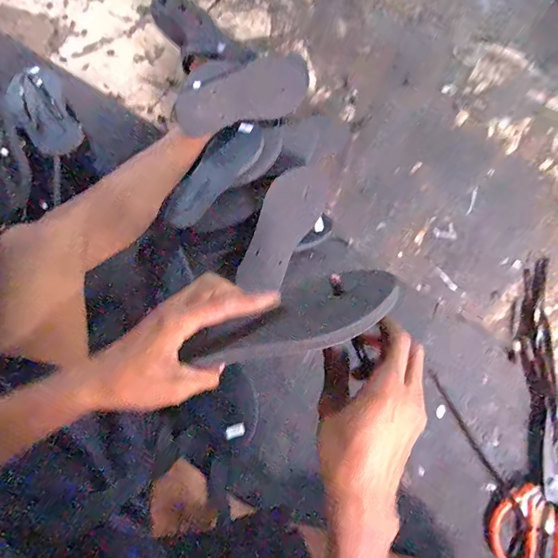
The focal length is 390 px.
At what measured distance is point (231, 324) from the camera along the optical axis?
1.098 feet

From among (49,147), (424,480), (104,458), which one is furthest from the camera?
(49,147)

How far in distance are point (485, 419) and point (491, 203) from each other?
0.357 m

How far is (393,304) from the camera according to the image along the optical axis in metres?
0.617

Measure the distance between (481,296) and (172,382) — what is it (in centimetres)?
51.5

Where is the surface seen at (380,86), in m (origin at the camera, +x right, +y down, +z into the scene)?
(0.190, -0.366, 0.767)

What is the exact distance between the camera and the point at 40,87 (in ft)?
1.964

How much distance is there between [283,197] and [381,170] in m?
0.209

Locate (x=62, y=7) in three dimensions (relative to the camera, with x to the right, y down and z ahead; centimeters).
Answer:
(-45.2, -56.1, 79.1)

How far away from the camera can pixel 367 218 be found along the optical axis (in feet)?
2.204

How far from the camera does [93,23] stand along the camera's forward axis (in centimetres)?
78.3

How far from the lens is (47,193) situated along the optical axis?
23.09 inches

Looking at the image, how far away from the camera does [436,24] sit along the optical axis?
83.0 cm

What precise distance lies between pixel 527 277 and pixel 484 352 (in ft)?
0.484

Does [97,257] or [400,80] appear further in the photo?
[400,80]

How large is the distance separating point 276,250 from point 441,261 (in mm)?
269

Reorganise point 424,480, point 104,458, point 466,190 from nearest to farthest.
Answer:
point 104,458
point 424,480
point 466,190

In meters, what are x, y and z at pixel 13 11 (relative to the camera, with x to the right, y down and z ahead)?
(-0.551, -0.551, 0.779)

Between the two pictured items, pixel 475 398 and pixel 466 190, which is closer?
pixel 475 398

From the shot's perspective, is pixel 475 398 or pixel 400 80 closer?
pixel 475 398

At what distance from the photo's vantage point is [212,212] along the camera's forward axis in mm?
604

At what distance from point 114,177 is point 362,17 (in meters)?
0.612

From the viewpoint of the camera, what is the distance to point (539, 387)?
0.581 metres
